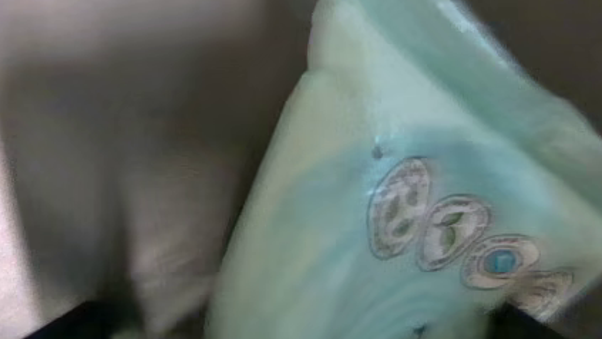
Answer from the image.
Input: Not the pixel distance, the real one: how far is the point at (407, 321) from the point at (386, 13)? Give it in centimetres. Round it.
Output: 5 centimetres
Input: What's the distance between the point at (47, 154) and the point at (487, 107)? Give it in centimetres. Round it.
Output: 8 centimetres
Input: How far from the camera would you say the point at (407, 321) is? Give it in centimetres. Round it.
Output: 8 centimetres
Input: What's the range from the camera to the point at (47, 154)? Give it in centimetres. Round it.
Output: 8 centimetres
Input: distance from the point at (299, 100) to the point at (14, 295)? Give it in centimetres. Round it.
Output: 7 centimetres
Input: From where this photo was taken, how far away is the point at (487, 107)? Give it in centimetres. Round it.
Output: 8 centimetres
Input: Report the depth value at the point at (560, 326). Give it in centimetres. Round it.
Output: 10 centimetres
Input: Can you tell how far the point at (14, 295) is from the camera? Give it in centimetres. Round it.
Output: 9 centimetres
